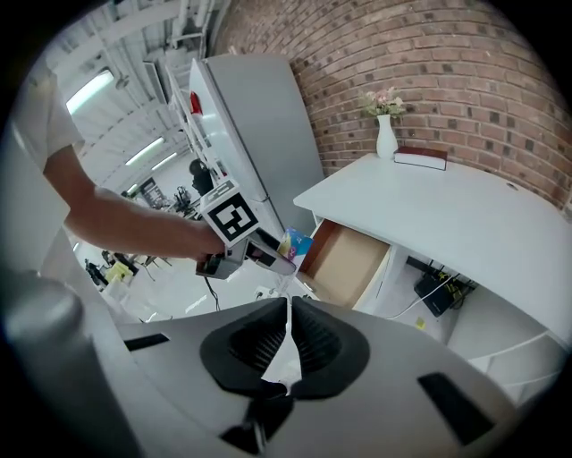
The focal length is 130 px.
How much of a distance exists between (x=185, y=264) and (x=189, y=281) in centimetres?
53.5

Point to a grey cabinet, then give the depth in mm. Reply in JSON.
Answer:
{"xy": [260, 134], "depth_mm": 675}

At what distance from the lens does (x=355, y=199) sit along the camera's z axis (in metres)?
0.40

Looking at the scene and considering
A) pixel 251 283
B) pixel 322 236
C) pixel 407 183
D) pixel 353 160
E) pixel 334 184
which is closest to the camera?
pixel 407 183

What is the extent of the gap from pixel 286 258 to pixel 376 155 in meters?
0.81

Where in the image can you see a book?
[420,157]

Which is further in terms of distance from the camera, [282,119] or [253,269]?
[253,269]

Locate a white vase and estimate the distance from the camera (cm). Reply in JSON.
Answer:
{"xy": [386, 134], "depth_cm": 48.8}

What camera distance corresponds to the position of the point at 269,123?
2.215ft

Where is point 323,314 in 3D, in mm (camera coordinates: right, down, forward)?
(22, 53, 75)

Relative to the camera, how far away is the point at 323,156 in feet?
3.34

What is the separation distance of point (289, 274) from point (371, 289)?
31.0cm

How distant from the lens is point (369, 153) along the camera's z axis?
71.1 cm

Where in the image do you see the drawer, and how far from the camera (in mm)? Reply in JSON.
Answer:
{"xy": [344, 264], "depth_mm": 541}

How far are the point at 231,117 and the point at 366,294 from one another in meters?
0.96

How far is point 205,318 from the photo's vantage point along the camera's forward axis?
6.2cm

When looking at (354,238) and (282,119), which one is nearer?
(354,238)

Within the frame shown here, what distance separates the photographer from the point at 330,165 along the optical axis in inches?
40.50

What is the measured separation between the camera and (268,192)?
83.9cm

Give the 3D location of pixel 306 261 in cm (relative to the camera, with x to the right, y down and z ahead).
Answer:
(8.3, 15.6, 62.6)

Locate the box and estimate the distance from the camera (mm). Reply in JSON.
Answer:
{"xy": [296, 243], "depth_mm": 255}

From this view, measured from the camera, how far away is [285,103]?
26.41 inches
